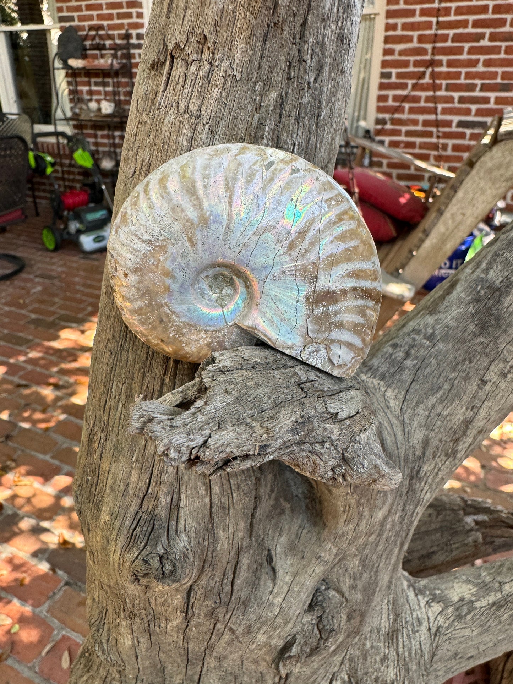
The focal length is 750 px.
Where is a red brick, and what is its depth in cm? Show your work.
Location: (35, 502)
Opposite edges: (10, 495), (59, 509)
Size in pixels = sqrt((59 - 10)^2 + (509 - 495)^2) = 51 px
Real size ≈ 19.2 cm
Depth = focal length * real size / size in pixels = 750 * 19.2 / 51 = 282.4 cm
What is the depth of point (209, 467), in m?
1.493
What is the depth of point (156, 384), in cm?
172.0
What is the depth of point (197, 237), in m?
1.573
